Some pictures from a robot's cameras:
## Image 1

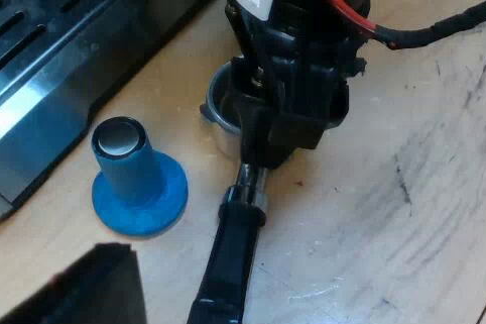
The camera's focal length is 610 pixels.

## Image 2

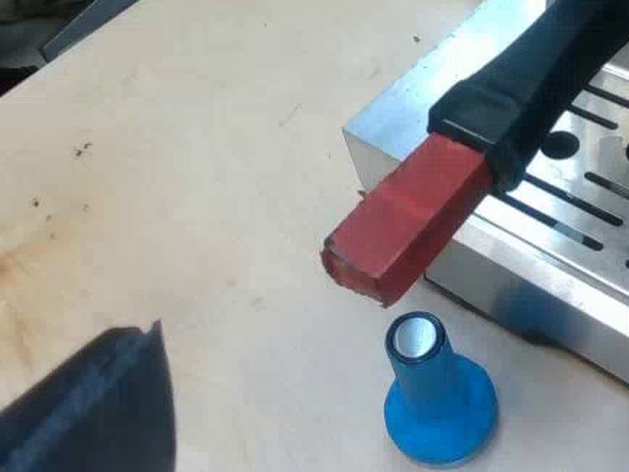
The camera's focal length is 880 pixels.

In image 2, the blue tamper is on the right.
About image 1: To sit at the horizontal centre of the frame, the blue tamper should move right.
